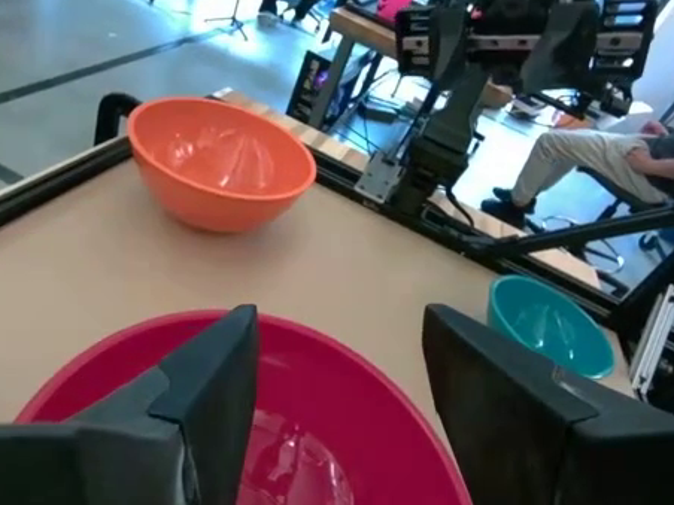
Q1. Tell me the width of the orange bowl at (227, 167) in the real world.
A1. 21.1cm

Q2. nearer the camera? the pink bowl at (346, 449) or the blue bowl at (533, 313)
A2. the pink bowl

